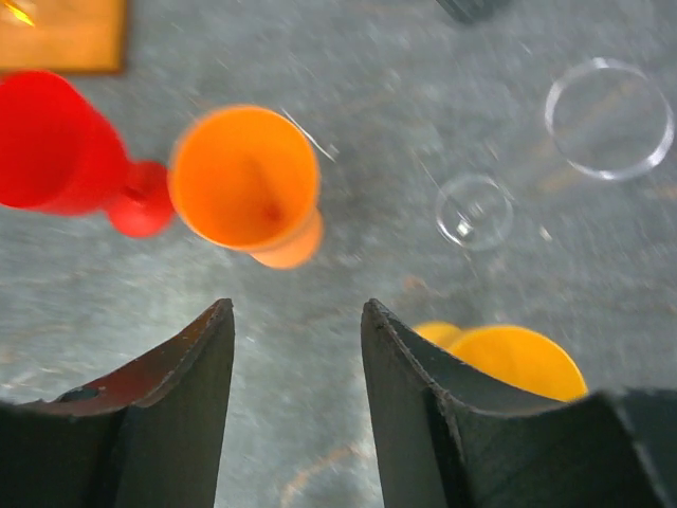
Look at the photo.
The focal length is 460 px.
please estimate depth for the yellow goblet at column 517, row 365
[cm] 24.8 cm
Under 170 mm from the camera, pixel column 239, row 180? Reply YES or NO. NO
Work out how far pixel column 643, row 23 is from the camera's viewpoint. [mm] 439 mm
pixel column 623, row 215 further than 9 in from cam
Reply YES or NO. YES
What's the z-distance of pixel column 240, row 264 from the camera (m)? 0.415 m
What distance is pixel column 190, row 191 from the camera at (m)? 0.269 m
